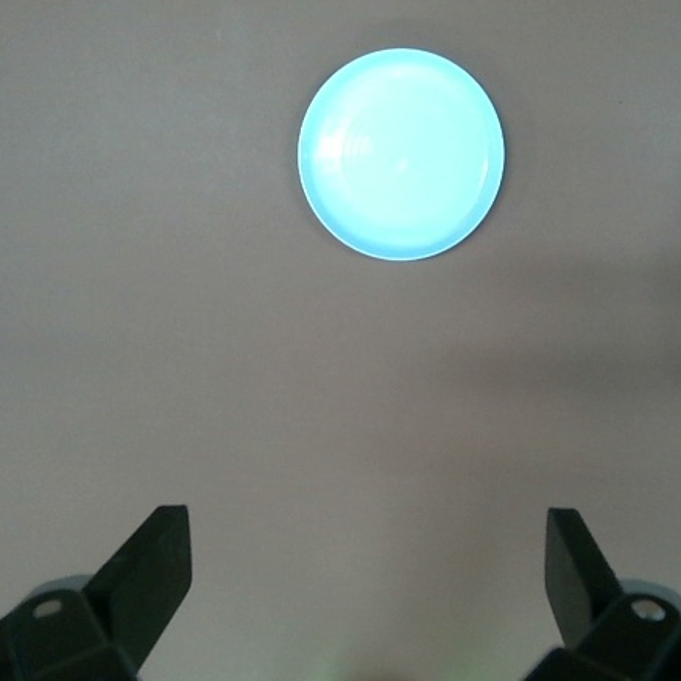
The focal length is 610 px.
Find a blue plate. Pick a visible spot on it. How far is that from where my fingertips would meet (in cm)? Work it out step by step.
Where the fingertips would meet: pixel (367, 542), depth ≈ 16.4 cm
Blue plate: pixel (402, 142), depth ≈ 55.2 cm
Ahead = object depth − fingertip depth = 55.2 − 16.4 = 38.8 cm
Right of the fingertips ≈ 0.8 cm
Down from the fingertips ≈ -21.9 cm
Straight-line distance = √(ahead² + right² + down²) = √(38.8² + 0.8² + (-21.9)²) = 44.6 cm
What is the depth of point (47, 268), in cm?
59.0
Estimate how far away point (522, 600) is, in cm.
64.7
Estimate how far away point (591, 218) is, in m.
0.567
